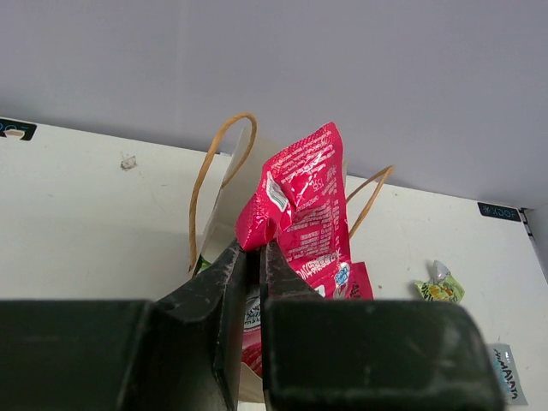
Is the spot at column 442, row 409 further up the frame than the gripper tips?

No.

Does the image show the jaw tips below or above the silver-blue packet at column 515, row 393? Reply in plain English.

The jaw tips appear above the silver-blue packet at column 515, row 393 in the image.

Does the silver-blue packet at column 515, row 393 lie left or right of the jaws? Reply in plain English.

I'd say right.

